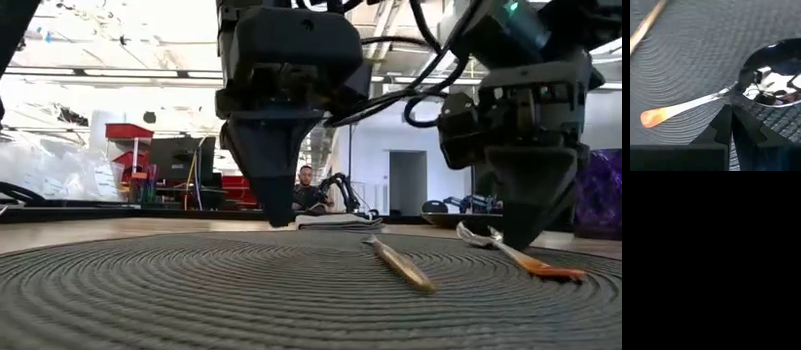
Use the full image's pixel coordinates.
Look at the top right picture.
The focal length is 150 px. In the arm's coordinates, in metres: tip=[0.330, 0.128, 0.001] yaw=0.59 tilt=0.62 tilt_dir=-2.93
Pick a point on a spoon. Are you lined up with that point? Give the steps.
Spoon: pixel (776, 85)
Where the gripper would land if lowered vertically: (732, 112)
Gap right in the image ≈ 0.029 m
Gap up in the image ≈ 0.022 m
Image right, in the arm's axes = (cos(yaw), sin(yaw)) = (cos(0.59), sin(0.59)) = (0.831, 0.556)
Image up, in the arm's axes = (-sin(yaw), cos(yaw)) = (-0.556, 0.831)
Move = gap right * image right + gap up * image up = 0.029 * (0.831, 0.556) + 0.022 * (-0.556, 0.831) = (0.012, 0.034) m
Goal = tip + move = (0.330, 0.128) + (0.012, 0.034) = (0.342, 0.162) m
Length of the move = sqrt(0.012^2 + 0.034^2) = 0.036 m
Lined up (within 0.02 m)? 0.036 >= 0.02, so no
